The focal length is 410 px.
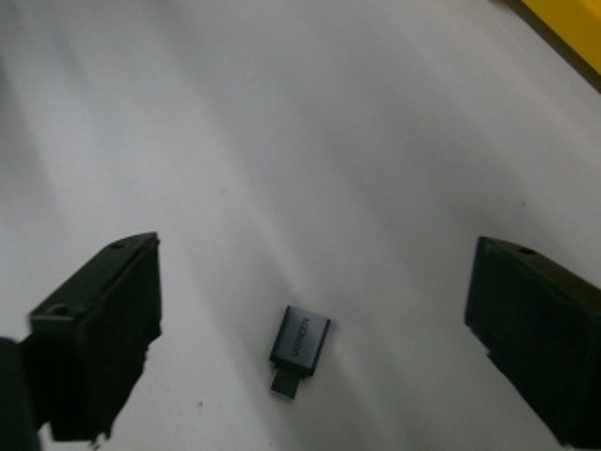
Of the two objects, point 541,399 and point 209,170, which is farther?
point 209,170

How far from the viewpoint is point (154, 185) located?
0.154 meters

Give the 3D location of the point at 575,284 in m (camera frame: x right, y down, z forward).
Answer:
(0.047, 0.010, 0.073)

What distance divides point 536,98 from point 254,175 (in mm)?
110

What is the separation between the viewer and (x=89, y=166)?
0.158 m

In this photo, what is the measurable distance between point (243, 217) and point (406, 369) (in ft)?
0.245

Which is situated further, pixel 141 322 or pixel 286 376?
pixel 286 376

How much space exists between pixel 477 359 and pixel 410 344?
2.1 cm

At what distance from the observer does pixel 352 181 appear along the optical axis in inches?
5.93

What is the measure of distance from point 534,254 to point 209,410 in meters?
0.102

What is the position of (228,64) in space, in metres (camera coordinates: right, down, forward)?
(-0.031, -0.068, 0.170)

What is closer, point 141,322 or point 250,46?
point 141,322

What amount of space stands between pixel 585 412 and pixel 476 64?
0.137 meters

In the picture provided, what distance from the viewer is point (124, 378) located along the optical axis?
2.97 inches

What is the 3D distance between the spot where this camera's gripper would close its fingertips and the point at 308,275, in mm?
29

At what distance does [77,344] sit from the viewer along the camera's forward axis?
0.197 ft

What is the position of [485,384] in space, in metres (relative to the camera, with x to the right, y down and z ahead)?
(0.056, 0.048, 0.128)

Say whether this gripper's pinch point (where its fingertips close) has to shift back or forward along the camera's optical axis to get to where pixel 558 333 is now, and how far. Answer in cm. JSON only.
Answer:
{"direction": "back", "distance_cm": 4.2}

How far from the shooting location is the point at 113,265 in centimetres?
7.7

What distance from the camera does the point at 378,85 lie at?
0.535 ft

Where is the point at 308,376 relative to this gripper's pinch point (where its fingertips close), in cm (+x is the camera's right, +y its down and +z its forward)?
(0.1, 3.9, 1.7)

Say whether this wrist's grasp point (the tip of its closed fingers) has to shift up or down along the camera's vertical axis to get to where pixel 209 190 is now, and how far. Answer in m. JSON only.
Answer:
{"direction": "up", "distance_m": 0.022}

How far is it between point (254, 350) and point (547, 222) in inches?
4.23

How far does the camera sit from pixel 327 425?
12.5 cm

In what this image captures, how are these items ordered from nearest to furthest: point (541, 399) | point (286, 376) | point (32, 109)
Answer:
point (541, 399), point (286, 376), point (32, 109)

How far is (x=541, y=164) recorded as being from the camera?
0.150m

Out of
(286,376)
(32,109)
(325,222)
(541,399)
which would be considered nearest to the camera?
(541,399)
